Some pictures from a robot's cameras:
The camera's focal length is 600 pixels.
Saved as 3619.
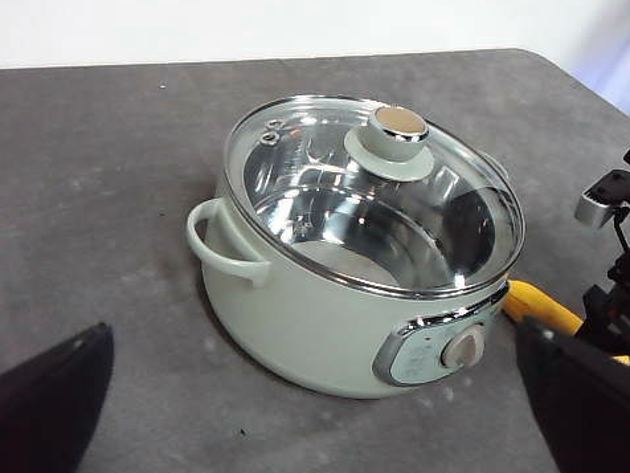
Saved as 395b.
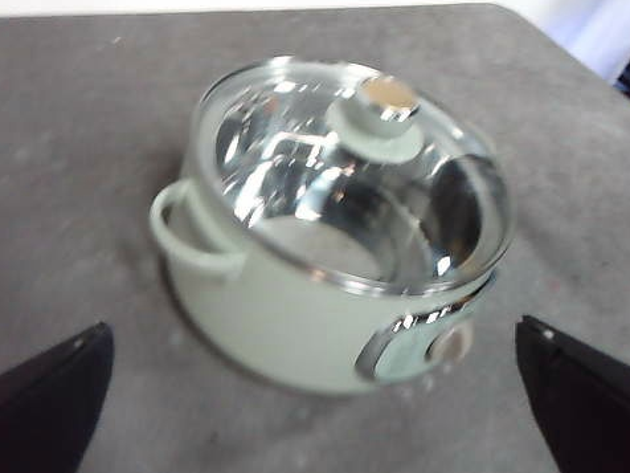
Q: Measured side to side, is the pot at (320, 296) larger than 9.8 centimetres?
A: Yes
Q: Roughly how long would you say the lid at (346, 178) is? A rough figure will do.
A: Approx. 23 centimetres
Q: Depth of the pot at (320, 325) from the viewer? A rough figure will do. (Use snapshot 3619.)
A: Approx. 40 centimetres
